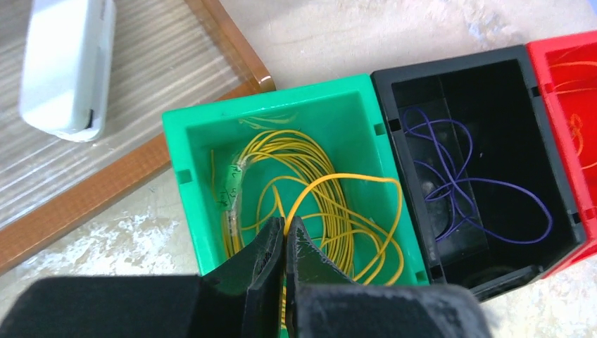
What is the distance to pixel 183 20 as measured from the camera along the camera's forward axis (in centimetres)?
23.9

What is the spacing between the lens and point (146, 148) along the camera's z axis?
202 mm

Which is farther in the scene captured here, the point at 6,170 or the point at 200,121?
the point at 6,170

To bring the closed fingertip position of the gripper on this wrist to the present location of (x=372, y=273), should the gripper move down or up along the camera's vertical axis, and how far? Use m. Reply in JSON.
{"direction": "down", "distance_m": 0.040}

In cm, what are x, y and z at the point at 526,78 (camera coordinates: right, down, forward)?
(15.3, -6.4, 20.5)

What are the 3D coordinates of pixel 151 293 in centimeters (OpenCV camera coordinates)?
(-1.6, 1.3, 3.2)

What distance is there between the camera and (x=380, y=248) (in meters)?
0.19

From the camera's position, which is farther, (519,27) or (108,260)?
(519,27)

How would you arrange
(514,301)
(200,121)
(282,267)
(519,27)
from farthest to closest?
1. (519,27)
2. (514,301)
3. (200,121)
4. (282,267)

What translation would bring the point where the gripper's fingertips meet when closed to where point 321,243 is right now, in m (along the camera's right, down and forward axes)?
(0.022, 0.031, 0.086)

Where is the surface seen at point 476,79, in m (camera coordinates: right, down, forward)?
(0.134, -0.071, 0.231)

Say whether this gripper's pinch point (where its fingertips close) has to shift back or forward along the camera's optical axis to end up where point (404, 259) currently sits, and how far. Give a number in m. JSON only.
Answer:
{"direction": "forward", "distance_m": 0.028}

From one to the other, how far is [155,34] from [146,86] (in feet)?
0.14

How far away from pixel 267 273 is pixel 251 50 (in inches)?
6.73

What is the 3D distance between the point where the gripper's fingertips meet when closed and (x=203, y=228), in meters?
0.04

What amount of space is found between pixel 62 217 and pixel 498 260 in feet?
1.08

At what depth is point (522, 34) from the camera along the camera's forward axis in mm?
310

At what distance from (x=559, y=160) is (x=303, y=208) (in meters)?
0.18

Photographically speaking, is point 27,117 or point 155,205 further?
point 155,205

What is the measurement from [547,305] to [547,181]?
0.500ft

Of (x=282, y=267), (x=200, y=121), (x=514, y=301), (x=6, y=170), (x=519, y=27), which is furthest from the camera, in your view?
(x=519, y=27)

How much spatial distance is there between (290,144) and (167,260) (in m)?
0.12

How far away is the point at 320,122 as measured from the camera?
0.22m

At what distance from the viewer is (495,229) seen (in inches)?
10.09

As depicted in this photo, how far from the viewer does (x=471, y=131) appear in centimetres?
25.6

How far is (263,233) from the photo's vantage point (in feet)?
0.38

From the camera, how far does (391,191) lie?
0.18 m
